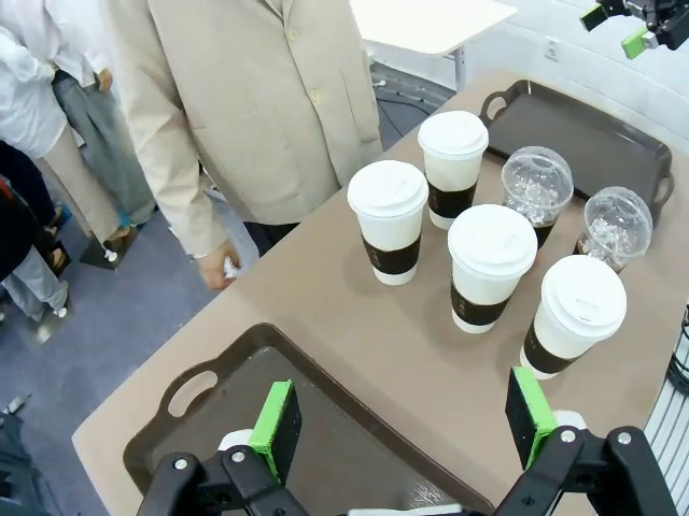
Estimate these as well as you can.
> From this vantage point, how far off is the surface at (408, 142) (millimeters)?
It's roughly 712 mm from the lens.
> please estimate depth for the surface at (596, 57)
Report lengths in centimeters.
The depth is 139.5 cm.
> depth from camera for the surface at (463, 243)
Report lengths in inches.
Its depth is about 14.2 in.
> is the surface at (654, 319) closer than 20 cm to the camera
no
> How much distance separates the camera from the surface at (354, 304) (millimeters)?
532 mm or so.
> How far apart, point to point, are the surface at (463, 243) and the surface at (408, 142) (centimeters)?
It comes to 40.9 cm.
